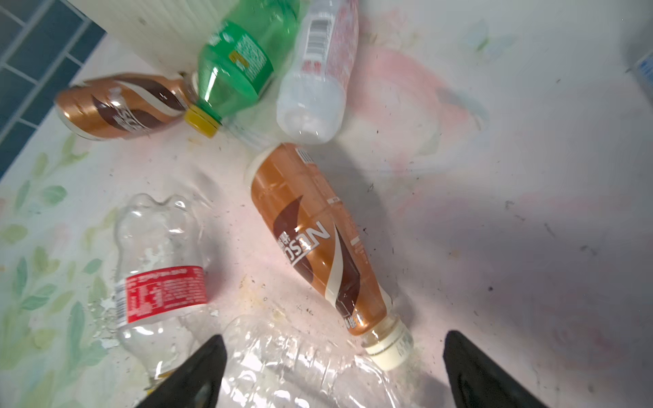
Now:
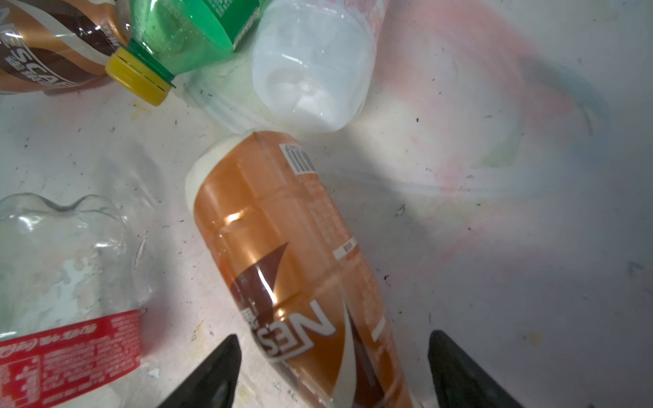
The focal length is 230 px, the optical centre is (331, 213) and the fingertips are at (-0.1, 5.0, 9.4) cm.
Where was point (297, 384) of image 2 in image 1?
[311, 277]
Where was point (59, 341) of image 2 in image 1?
[170, 275]
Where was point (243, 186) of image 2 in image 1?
[275, 171]
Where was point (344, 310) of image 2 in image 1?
[334, 227]
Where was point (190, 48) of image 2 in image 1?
[228, 100]
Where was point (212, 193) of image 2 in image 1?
[259, 178]
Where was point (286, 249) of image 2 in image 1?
[301, 198]
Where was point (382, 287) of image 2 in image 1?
[362, 235]
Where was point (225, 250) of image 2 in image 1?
[268, 205]
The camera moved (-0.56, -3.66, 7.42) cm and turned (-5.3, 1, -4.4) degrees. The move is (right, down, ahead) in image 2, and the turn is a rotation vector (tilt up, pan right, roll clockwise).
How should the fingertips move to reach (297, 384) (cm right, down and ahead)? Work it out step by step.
Same point in image 1: (311, 277)
Lens distortion: small
With the camera's turn undone = (311, 277) rotated by (5.3, -1, 4.4) degrees = (303, 253)
Disparity in y = 253 − 384 = -131 px
Pixels from centre = 253 − 213 = 40 px
Depth = (focal length × move down − pixels from centre × move ahead) / disparity = (230 × (-3.66) − 40 × 7.42) / (-131) = (-841.8 − 296.8) / (-131) = -1138.6 / (-131) = 8.7 cm
Right of the camera ≈ -1.3 cm
Down from the camera ≈ 6.1 cm
From the fingertips = (right, down, depth) − fingertips = (-1.3, 6.1, 8.7) − (-0.1, 5.0, 9.4) = (-1.2, 1.1, -0.7) cm
Between the fingers? yes
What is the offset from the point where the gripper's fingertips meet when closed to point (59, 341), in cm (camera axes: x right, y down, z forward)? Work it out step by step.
Same point in image 1: (170, 275)
Lens distortion: small
With the camera's turn undone = (170, 275) rotated by (5.3, -1, 4.4) degrees = (163, 241)
Disparity in x = 163 − 59 = 104 px
Pixels from centre = 163 − 331 = -168 px
Depth = (focal length × move right − pixels from centre × move ahead) / disparity = (230 × (-0.56) − (-168) × 7.42) / 104 = (-128.8 − (-1246.56)) / 104 = 1117.76 / 104 = 10.7 cm
Right of the camera ≈ -12.8 cm
Down from the camera ≈ 5.5 cm
From the fingertips = (right, down, depth) − fingertips = (-12.8, 5.5, 10.7) − (-0.1, 5.0, 9.4) = (-12.7, 0.5, 1.3) cm
Between the fingers? no
